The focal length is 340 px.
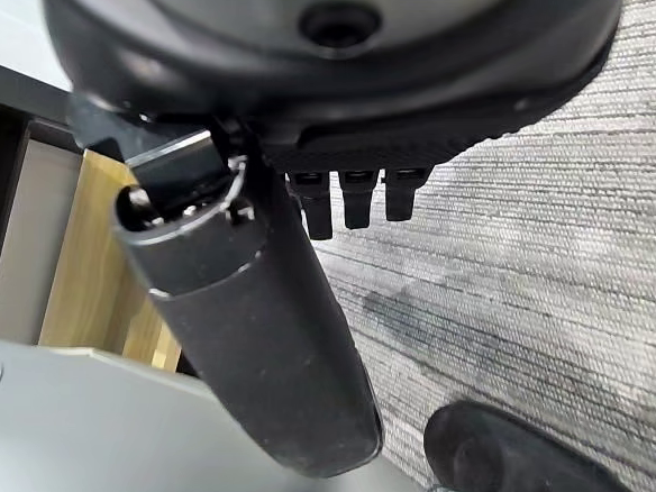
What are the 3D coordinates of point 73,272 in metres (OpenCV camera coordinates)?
(-0.415, 0.043, 0.542)

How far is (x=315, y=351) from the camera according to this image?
6.9 centimetres

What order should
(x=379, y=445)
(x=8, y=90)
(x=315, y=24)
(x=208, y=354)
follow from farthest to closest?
(x=8, y=90) → (x=379, y=445) → (x=208, y=354) → (x=315, y=24)

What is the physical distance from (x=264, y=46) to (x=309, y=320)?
47 millimetres

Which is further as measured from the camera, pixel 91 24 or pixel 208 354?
pixel 208 354

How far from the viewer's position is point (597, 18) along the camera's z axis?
0.047 metres

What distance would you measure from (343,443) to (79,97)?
0.289 feet

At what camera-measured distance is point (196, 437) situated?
10.9 cm

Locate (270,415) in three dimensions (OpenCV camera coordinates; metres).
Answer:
(-0.013, 0.036, 0.072)

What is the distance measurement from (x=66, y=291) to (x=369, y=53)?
2.174ft

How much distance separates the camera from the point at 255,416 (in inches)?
2.85

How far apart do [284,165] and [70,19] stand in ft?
0.127

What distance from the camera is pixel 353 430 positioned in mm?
82

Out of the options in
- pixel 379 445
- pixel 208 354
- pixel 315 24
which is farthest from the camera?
pixel 379 445

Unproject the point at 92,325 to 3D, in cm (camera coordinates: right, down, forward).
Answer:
(-40.5, 13.6, 57.2)

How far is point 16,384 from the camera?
0.381 feet

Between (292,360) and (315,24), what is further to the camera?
(292,360)

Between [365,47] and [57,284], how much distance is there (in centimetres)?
66.1

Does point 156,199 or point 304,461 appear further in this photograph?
point 304,461

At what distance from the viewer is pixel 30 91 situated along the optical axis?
0.824ft

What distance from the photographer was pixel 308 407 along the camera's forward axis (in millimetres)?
73

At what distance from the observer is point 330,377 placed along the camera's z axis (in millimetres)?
73
